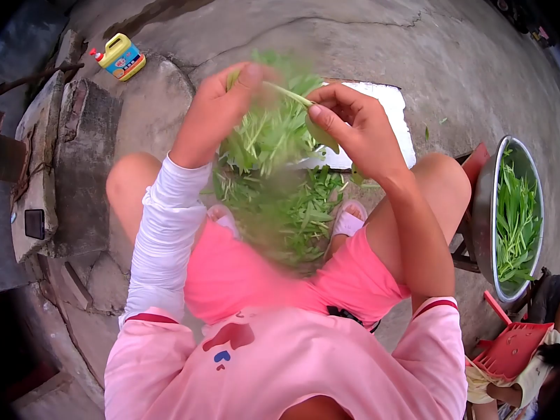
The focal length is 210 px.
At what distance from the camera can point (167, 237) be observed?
217 mm

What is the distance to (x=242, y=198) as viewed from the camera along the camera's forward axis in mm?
635

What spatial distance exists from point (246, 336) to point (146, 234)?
0.175m

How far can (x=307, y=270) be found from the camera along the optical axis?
2.181 ft

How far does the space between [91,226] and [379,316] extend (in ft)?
2.798

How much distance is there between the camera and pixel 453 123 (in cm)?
61.0

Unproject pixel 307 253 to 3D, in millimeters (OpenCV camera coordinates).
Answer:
(84, 132, 647)

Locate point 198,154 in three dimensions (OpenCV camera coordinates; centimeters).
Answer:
(-7.8, -5.3, 18.9)

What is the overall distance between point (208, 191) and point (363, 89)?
24.51 inches

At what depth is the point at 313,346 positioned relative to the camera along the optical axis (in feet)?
0.743

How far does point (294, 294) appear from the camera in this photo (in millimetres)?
392

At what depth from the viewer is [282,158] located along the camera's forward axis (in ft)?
1.617

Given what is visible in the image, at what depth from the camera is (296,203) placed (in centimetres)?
61.4

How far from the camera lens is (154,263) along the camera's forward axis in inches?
8.80

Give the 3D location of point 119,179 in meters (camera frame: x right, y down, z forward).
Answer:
(-0.233, -0.045, 0.245)
